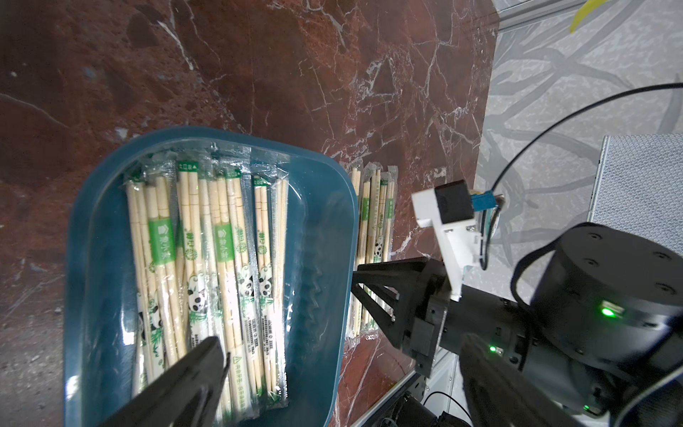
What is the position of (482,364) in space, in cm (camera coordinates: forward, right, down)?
(7.7, 4.6, 4.6)

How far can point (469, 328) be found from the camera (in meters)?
0.19

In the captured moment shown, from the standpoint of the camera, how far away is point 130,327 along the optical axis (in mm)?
150

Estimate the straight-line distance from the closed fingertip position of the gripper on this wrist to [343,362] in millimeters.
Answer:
272

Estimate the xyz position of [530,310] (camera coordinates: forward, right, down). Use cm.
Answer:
(17.8, 14.2, 6.9)

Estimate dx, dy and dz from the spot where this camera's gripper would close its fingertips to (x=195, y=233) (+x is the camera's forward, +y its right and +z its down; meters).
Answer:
(0.064, -0.096, -0.037)

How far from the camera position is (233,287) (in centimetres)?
18.7

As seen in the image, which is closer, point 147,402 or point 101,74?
point 147,402

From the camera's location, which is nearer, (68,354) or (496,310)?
(68,354)

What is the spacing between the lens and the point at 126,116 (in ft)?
0.47

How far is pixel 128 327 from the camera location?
149mm

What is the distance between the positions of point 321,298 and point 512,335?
155 millimetres

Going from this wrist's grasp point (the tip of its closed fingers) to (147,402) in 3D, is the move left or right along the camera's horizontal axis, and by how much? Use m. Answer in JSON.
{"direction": "left", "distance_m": 0.052}

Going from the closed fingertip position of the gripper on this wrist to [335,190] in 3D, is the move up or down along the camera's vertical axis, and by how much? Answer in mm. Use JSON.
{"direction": "up", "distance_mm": 68}

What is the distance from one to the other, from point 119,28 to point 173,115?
0.154 feet

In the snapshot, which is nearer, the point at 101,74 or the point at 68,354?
the point at 68,354

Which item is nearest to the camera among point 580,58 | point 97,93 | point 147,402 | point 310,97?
point 147,402

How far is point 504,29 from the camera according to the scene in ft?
1.86

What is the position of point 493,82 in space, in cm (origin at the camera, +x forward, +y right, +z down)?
(59.7, 38.4, -30.5)

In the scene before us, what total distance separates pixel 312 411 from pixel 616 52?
0.76 meters

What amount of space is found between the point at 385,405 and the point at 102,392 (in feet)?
1.37

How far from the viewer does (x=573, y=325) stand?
5.68 inches

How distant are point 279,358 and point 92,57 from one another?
0.24m

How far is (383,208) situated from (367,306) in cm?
13.4

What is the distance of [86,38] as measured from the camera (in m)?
0.13

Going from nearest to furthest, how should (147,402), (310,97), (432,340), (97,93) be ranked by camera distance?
(147,402) < (97,93) < (432,340) < (310,97)

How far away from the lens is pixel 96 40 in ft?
0.43
